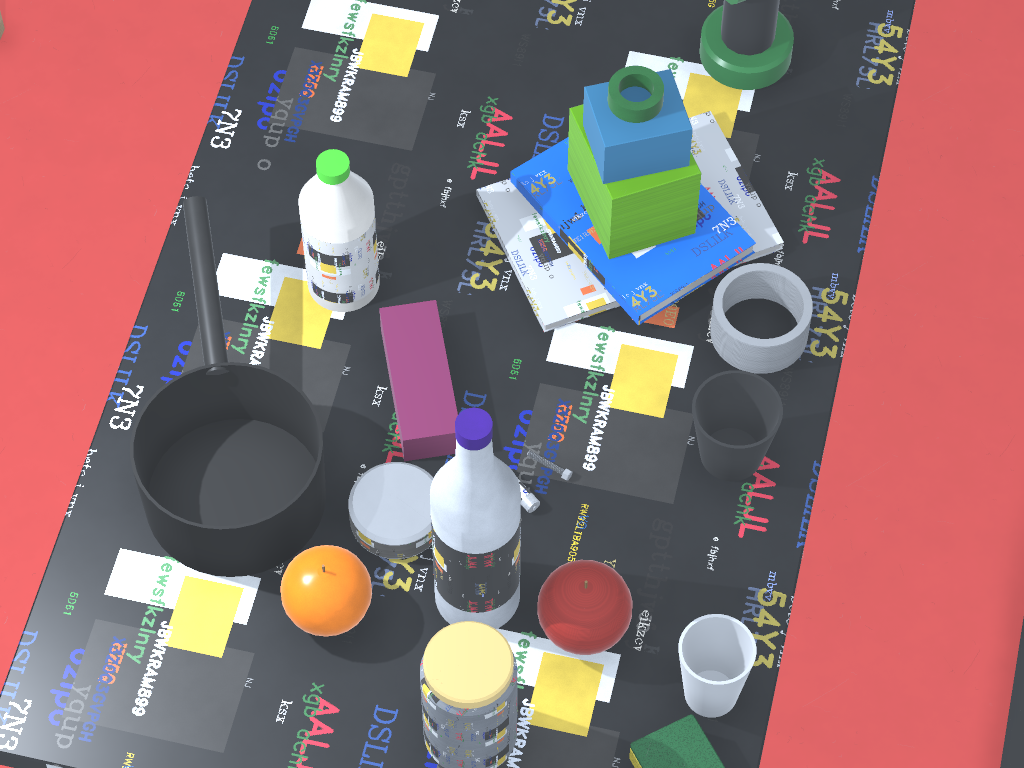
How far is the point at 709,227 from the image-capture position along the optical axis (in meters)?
2.643

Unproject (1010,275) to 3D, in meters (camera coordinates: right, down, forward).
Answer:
(0.678, -0.147, 3.768)

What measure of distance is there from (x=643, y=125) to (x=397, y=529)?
427mm

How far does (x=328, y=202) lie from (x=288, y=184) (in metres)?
0.215

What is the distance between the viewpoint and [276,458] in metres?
2.540

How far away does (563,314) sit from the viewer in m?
2.612

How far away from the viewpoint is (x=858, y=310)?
147.19 inches

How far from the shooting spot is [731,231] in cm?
264.0

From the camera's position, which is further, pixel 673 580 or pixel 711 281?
pixel 711 281

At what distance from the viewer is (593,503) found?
252.0 cm

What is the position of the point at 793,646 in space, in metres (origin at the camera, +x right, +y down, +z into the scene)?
(0.353, 0.329, 3.479)

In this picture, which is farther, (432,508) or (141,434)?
(141,434)

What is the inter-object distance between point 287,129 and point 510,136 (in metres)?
0.220

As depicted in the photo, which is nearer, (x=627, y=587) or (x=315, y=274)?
(x=627, y=587)

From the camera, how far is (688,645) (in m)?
2.375

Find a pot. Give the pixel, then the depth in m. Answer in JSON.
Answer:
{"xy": [227, 448], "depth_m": 2.545}

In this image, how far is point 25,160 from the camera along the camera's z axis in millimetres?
3867

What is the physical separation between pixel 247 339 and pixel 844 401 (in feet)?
4.134

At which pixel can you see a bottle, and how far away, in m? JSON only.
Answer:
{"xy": [339, 235], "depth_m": 2.518}
